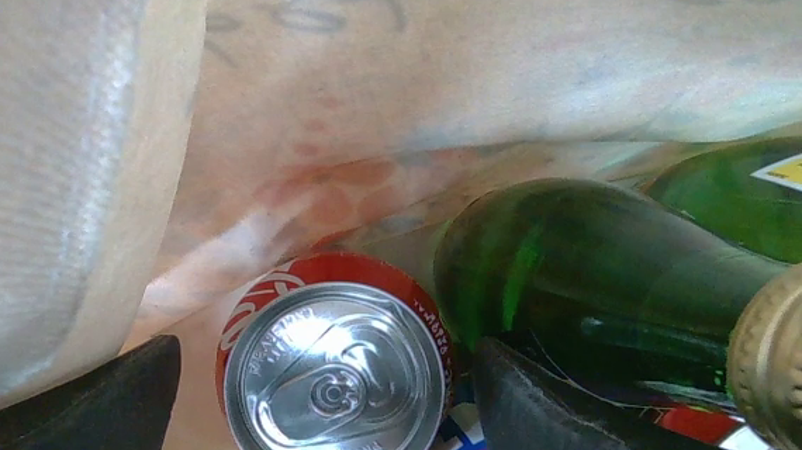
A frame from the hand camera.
On the horizontal interval spanning the centers of the small green bottle at (737, 190) and the red can at (325, 267), which end, left or right, is the small green bottle at (737, 190) at? -> right
In pixel coordinates with the origin at the top-left and y increasing downward, which has the smaller y value: the red can at (325, 267) or the small green bottle at (737, 190)? -> the small green bottle
If the small green bottle at (737, 190) were knocked straight sideways toward the farther of the photo's left and right edges, which edge would it head for, left or right? -> left
